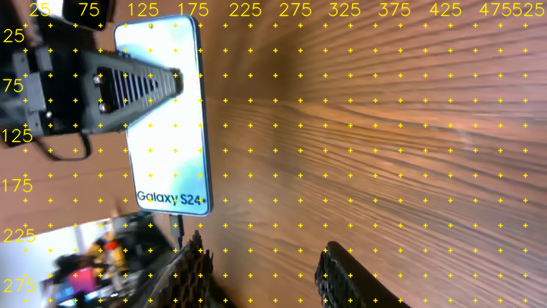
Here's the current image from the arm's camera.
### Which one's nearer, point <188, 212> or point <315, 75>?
point <188, 212>

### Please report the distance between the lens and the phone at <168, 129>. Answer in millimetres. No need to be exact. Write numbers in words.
two hundred sixteen millimetres

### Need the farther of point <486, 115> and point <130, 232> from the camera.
point <130, 232>

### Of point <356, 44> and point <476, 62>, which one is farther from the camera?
point <356, 44>

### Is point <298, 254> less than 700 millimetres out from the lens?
yep

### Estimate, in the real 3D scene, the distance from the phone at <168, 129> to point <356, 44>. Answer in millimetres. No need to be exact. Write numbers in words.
one hundred sixty-eight millimetres

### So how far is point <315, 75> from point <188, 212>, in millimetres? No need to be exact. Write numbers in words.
one hundred seventy-one millimetres

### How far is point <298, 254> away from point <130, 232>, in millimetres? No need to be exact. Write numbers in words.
two thousand seven hundred ten millimetres

